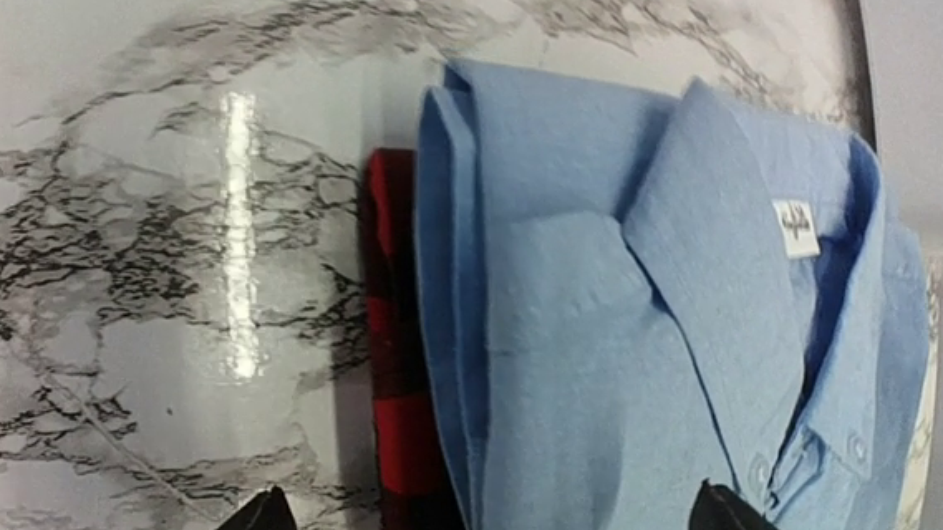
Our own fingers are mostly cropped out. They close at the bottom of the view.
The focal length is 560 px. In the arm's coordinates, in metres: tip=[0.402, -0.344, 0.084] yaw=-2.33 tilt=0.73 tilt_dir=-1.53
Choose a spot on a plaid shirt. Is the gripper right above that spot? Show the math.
Plaid shirt: at (416, 459)
Spot straight below the gripper: (407, 466)
Offset right in the picture ≈ 0.002 m
Offset up in the picture ≈ 0.002 m
Picture right, in the arm's axes = (cos(yaw), sin(yaw)) = (cos(-2.33), sin(-2.33)) = (-0.688, -0.725)
Picture up, in the arm's axes = (-sin(yaw), cos(yaw)) = (0.725, -0.688)
Move = offset right × picture right + offset up × picture up = 0.002 × (-0.688, -0.725) + 0.002 × (0.725, -0.688) = (0.000, -0.003) m
New position = tip + move = (0.402, -0.344) + (0.000, -0.003) = (0.402, -0.347) m
Distance to move = √(0.000² + (-0.003)²) = 0.003 m
Lined up (within 0.02 m)? 0.003 < 0.02, so yes
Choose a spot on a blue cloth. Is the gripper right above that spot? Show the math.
Blue cloth: at (633, 348)
Spot straight below the gripper: (407, 466)
Offset right in the picture ≈ 0.038 m
Offset up in the picture ≈ 0.029 m
Picture right, in the arm's axes = (cos(yaw), sin(yaw)) = (cos(-2.33), sin(-2.33)) = (-0.688, -0.725)
Picture up, in the arm's axes = (-sin(yaw), cos(yaw)) = (0.725, -0.688)
Move = offset right × picture right + offset up × picture up = 0.038 × (-0.688, -0.725) + 0.029 × (0.725, -0.688) = (-0.005, -0.048) m
New position = tip + move = (0.402, -0.344) + (-0.005, -0.048) = (0.397, -0.392) m
Distance to move = √((-0.005)² + (-0.048)²) = 0.048 m
Lined up (within 0.02 m)? 0.048 ≥ 0.02, so no
